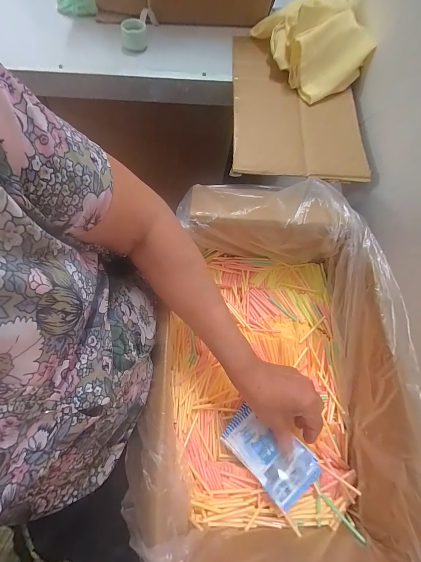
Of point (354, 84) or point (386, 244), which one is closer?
point (354, 84)

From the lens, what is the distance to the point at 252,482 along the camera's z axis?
0.349 meters

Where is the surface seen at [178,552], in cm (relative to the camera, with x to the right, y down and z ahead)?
(-3.2, 25.6, 25.1)

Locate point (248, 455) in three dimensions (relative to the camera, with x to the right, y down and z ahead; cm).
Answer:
(4.8, 22.8, 35.0)

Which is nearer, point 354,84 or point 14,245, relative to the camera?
point 14,245

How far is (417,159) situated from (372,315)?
39.4 centimetres

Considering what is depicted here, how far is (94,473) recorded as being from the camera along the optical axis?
1.003 feet

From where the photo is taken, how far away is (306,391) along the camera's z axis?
1.038 feet

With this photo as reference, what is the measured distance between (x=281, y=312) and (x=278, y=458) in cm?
20.2

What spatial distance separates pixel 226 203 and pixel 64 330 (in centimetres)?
29.2

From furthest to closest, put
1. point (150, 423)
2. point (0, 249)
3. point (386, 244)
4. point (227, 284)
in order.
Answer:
point (386, 244) → point (227, 284) → point (150, 423) → point (0, 249)

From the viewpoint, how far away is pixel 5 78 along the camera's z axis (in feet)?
0.441

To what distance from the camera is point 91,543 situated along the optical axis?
0.322 metres

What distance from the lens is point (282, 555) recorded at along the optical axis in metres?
0.282

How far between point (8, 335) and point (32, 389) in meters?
0.052

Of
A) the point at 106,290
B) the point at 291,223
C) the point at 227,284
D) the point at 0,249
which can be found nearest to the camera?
the point at 0,249

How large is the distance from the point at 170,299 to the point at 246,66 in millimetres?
500

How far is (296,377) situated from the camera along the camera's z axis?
1.076 feet

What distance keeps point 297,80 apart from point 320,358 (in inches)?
19.58

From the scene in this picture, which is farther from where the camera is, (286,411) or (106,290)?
(286,411)

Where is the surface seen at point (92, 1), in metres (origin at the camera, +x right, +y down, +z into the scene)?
(-0.251, -0.595, 0.486)

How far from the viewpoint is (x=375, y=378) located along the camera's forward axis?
33.9 cm

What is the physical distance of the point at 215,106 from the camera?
20.98 inches
